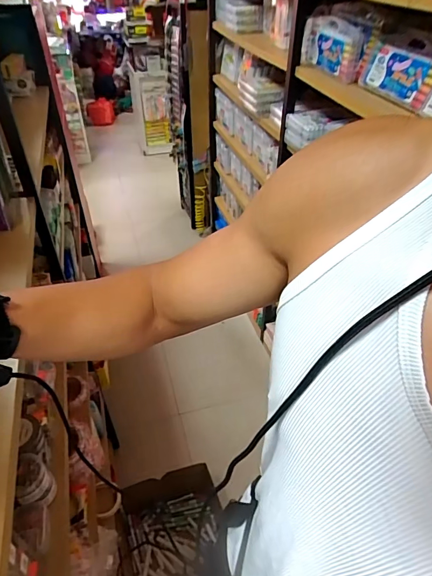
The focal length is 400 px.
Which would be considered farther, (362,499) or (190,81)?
(190,81)

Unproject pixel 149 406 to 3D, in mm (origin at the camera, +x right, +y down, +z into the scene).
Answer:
(-269, 477, 1634)

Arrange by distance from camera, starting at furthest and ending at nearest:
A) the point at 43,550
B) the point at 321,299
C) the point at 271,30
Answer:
the point at 271,30, the point at 43,550, the point at 321,299

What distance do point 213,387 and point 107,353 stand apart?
4.413ft

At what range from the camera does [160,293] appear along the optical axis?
42.1cm

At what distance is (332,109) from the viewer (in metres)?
1.245

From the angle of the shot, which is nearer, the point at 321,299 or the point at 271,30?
the point at 321,299

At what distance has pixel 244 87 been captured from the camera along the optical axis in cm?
157.6

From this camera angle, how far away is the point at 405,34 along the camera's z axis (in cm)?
91.4

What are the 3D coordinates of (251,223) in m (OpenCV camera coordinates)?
(0.030, -0.055, 0.340)

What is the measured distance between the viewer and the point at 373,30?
97.8 centimetres

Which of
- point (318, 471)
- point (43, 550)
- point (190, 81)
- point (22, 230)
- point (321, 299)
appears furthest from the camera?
point (190, 81)

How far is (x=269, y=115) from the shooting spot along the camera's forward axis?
4.873ft

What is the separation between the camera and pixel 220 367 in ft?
5.541

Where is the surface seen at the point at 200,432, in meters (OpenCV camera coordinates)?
(-0.068, 0.616, 1.730)

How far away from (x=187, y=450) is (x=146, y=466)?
0.594 feet

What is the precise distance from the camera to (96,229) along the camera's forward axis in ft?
8.368

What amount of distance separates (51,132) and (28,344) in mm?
1376

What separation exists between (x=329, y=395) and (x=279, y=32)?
1473 mm

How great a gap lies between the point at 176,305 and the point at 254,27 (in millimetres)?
1641

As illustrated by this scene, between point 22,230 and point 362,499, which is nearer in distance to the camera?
point 362,499

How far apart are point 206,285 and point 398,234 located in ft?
0.622

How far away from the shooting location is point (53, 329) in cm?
35.3
